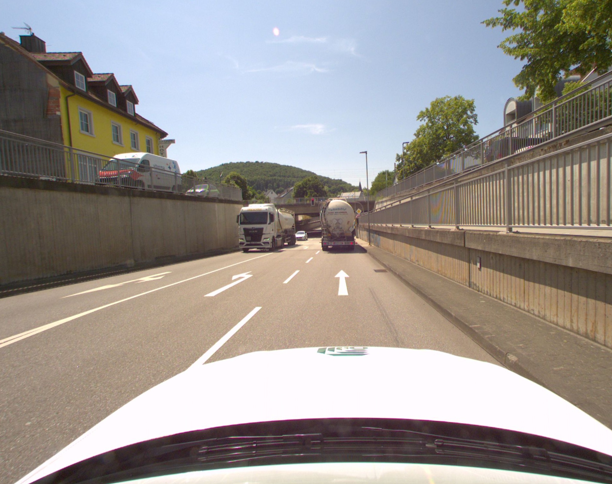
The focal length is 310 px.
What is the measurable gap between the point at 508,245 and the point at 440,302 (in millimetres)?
1571

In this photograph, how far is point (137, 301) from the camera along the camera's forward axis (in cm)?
757

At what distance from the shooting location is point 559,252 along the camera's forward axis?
3.63 meters

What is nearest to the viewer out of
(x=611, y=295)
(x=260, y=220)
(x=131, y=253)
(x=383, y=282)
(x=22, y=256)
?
(x=611, y=295)

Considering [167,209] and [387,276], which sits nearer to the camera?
[387,276]

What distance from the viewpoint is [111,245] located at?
14.2 m

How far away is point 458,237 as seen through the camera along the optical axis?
22.9 feet

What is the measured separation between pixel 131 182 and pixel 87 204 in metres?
3.04

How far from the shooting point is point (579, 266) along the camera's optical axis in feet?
10.9

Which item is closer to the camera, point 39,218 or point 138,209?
point 39,218

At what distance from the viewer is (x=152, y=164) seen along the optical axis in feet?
60.7

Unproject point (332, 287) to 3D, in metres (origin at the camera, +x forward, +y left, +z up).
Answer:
(8.43, -0.74, -1.20)

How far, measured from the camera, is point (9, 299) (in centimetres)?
853

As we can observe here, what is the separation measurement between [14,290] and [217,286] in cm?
509

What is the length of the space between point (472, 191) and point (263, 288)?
226 inches

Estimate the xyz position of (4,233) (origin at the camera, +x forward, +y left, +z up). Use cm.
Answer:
(1002, 863, 27)

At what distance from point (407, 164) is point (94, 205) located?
118 feet

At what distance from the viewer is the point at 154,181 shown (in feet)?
60.6

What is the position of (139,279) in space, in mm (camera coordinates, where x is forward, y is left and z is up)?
(11323, 5569, -1229)

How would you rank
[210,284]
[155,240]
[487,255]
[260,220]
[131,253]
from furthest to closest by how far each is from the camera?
[260,220] > [155,240] > [131,253] > [210,284] > [487,255]

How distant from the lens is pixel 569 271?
11.9 ft

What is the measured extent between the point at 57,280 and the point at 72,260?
152 cm
